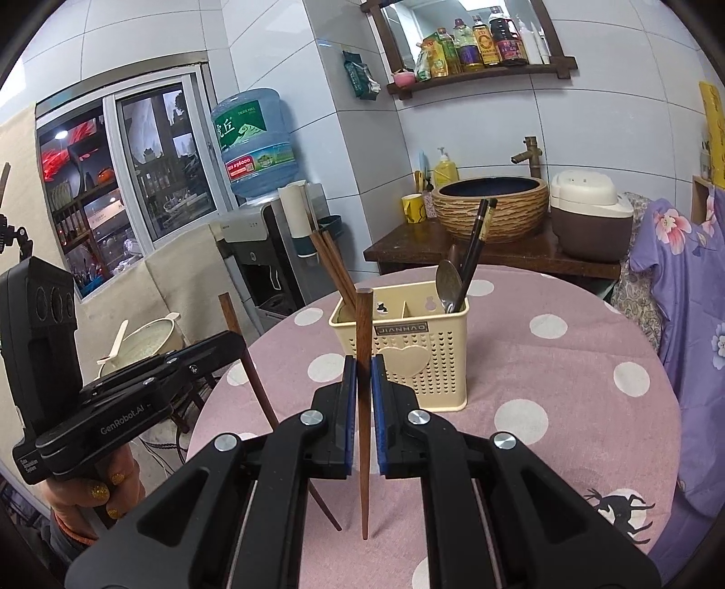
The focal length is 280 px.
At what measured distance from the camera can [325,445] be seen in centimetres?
7.0

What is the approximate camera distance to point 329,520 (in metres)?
0.211

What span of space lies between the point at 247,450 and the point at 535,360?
0.398 m

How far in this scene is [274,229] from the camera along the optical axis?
827 millimetres

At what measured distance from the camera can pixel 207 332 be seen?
990 millimetres

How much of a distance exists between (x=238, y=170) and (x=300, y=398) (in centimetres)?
76.4

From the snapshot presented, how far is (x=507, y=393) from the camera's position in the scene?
313 mm

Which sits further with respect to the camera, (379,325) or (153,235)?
(153,235)

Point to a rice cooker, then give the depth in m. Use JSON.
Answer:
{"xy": [589, 213], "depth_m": 0.434}

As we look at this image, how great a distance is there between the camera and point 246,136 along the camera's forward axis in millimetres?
739

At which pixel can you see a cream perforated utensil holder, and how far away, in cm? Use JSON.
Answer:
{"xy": [422, 358], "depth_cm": 28.2}

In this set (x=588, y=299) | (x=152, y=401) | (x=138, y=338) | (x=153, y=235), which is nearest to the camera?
(x=152, y=401)

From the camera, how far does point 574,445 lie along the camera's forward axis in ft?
0.689

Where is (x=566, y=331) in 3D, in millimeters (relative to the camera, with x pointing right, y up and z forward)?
(331, -63, 364)

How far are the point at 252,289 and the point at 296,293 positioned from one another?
26.7 cm

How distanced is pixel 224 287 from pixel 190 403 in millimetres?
568

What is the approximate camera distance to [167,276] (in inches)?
33.02

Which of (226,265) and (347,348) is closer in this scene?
(347,348)

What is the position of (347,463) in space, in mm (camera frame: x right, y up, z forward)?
(-4, -45, 64)
